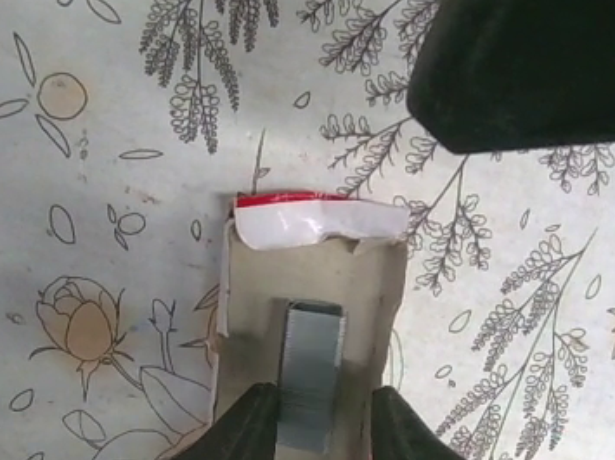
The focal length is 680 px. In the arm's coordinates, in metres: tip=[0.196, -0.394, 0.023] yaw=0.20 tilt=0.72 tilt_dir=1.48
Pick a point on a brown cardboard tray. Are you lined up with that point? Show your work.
Brown cardboard tray: pixel (368, 279)
Where the gripper would land if lowered vertically: (311, 386)
Offset right in the picture ≈ 0.014 m
Offset up in the picture ≈ 0.024 m
Picture right, in the arm's axes = (cos(yaw), sin(yaw)) = (cos(0.20), sin(0.20)) = (0.980, 0.199)
Picture up, in the arm's axes = (-sin(yaw), cos(yaw)) = (-0.199, 0.980)
Move = offset right × picture right + offset up × picture up = 0.014 × (0.980, 0.199) + 0.024 × (-0.199, 0.980) = (0.009, 0.026) m
Target = tip + move = (0.196, -0.394) + (0.009, 0.026) = (0.205, -0.368) m
Distance to move = √(0.009² + 0.026²) = 0.028 m
Lined up (within 0.02 m)? 0.028 ≥ 0.02, so no
